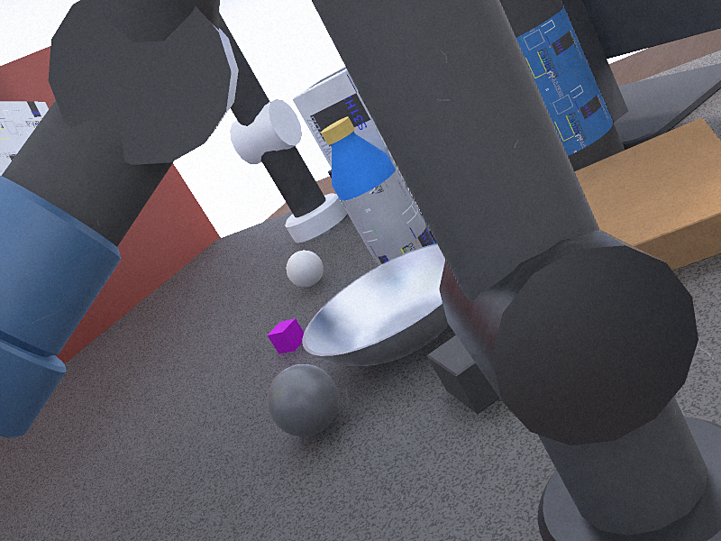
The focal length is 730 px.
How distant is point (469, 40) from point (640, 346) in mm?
107

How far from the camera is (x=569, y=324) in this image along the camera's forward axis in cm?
22.4

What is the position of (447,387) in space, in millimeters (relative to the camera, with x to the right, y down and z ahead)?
(57, 76, 481)

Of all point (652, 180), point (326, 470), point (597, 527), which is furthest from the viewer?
point (652, 180)

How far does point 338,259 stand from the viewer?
896mm

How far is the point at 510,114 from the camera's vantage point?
21.7cm

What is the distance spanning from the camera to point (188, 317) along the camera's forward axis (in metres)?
1.017

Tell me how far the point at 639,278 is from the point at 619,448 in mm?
65

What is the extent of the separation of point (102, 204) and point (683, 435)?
0.230m

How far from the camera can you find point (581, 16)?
2.473 ft

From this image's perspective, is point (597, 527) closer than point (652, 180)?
Yes

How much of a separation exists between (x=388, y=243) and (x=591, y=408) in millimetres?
475

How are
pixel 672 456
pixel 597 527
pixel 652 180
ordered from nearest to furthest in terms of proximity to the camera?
pixel 672 456 → pixel 597 527 → pixel 652 180

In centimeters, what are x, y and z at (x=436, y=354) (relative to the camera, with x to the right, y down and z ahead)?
(4.9, 5.4, 47.5)

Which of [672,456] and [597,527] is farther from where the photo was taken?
[597,527]

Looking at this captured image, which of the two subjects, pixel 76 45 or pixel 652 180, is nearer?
pixel 76 45

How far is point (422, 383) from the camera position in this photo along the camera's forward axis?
51.9 centimetres

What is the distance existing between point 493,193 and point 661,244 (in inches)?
11.64

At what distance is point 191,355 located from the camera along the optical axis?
0.856m

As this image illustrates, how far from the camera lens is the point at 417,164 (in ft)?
0.745

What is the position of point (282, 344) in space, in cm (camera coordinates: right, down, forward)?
(-7.5, 7.1, 70.5)

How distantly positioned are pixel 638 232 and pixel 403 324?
208 mm

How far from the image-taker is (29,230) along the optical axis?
0.263m
